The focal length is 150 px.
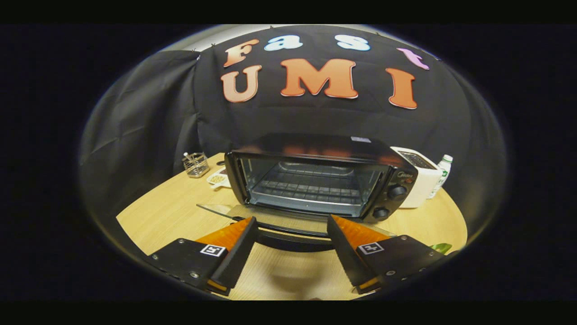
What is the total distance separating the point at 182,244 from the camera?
0.066 meters

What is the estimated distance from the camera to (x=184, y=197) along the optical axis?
0.466 m

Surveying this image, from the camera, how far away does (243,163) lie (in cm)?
32.0

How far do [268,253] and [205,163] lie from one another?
615 mm

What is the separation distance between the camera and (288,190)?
42.0 cm

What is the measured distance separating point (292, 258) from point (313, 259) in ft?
0.136

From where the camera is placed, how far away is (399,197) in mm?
207

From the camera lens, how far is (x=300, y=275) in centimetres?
20.4

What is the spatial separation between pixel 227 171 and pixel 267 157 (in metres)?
0.116

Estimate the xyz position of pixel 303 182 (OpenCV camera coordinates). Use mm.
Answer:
(35, 49, 460)

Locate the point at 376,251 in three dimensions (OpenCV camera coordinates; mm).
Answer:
(53, 60, 67)

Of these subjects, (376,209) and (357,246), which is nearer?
(357,246)

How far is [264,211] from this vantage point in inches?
14.35

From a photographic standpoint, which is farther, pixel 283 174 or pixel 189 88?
pixel 189 88

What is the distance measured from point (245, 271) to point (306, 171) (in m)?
0.391

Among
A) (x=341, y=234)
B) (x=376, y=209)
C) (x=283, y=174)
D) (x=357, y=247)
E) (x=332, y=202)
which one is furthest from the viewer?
(x=283, y=174)

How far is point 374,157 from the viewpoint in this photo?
0.244 metres
